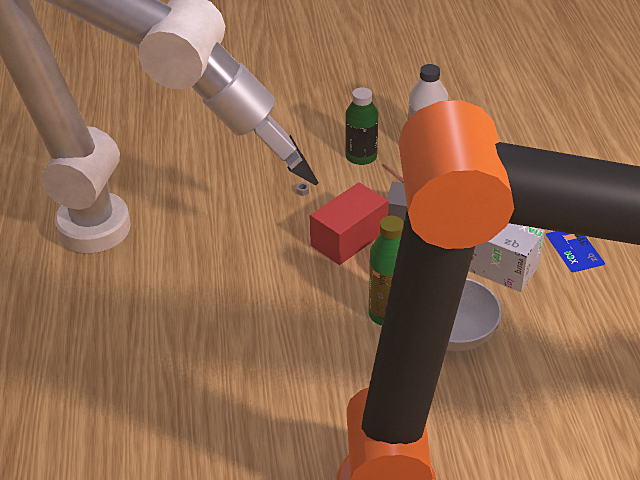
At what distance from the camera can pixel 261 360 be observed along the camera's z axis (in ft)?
4.646

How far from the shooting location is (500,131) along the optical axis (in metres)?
1.769

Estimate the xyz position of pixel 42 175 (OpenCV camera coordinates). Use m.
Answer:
(-0.386, -0.090, 1.490)

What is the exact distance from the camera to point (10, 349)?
4.714ft

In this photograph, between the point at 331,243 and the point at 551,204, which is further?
the point at 331,243

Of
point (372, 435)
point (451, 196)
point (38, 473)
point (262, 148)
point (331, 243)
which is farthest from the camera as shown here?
point (262, 148)

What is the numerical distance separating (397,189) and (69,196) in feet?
1.555

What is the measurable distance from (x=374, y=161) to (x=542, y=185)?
32.56 inches

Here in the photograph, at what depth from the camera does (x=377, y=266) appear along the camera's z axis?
4.552 ft

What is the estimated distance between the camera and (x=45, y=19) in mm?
2045

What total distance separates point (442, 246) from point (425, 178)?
74 mm

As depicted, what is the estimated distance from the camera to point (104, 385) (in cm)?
138.9

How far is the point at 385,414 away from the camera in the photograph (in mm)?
1106

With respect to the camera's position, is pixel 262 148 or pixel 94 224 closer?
pixel 94 224

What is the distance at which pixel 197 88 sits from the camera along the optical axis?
4.359ft

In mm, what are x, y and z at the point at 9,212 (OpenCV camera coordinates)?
(-475, -42, 1640)

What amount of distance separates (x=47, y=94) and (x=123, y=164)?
1.041 feet
